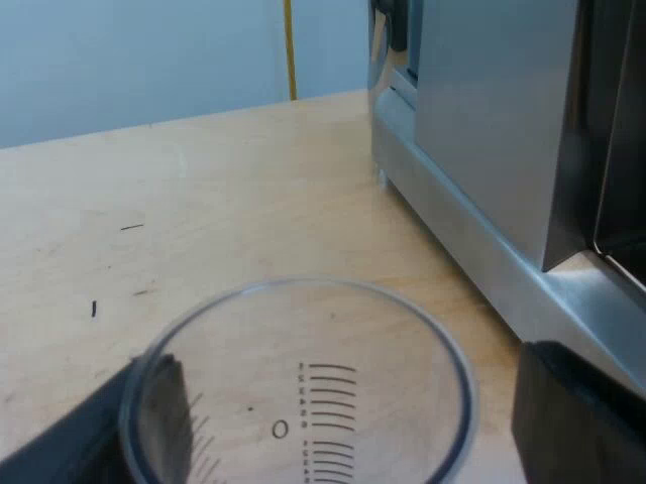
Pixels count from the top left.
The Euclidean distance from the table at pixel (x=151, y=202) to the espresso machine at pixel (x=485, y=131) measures 8.4 inches.
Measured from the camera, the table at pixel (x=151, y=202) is 14.5 inches away.
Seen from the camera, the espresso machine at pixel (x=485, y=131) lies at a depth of 9.3 inches.
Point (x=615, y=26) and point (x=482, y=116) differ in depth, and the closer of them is point (x=615, y=26).
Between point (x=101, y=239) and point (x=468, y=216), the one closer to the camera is point (x=468, y=216).
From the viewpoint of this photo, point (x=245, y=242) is 13.0 inches away.
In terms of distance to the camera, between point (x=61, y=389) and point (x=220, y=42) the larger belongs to point (x=220, y=42).
